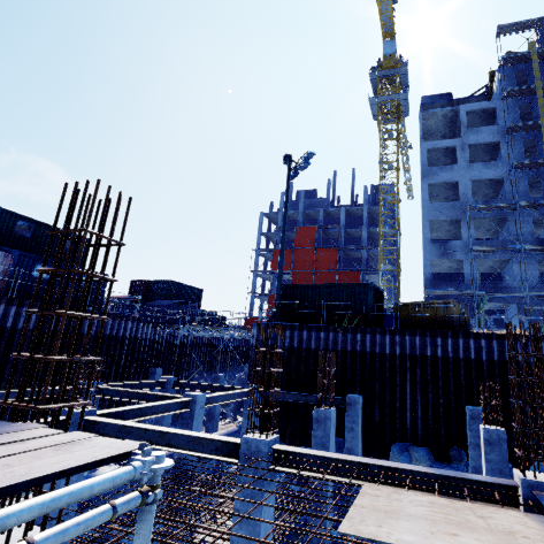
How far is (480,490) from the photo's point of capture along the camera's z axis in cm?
624

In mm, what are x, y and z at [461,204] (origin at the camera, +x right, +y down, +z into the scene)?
(18413, -6584, 33505)

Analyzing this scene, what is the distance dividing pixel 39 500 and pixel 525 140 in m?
42.3

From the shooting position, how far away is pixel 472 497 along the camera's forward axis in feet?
18.9

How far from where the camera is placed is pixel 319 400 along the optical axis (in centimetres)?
1265

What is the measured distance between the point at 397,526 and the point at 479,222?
122ft

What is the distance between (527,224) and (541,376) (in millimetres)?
31300

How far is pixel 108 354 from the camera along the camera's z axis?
22898 millimetres

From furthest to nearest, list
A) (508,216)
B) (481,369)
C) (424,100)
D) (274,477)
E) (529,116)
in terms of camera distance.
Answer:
(424,100)
(529,116)
(508,216)
(481,369)
(274,477)

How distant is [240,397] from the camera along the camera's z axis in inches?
696

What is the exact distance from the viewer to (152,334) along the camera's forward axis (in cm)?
3201

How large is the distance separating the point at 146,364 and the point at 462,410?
2382 cm

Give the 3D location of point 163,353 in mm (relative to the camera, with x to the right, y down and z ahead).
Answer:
(-9060, 6832, 33411)

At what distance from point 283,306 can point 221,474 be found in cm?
934

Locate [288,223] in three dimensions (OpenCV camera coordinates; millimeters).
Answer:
(3442, -9755, 72322)

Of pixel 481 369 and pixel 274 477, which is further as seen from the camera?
pixel 481 369

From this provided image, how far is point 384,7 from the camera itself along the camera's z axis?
49.2 meters

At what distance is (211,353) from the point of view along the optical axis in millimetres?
40069

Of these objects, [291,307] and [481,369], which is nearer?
[481,369]

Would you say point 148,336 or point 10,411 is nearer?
point 10,411

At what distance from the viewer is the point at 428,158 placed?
38715 mm

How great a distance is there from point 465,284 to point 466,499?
96.9 feet

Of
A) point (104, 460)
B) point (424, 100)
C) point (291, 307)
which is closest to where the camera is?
point (104, 460)
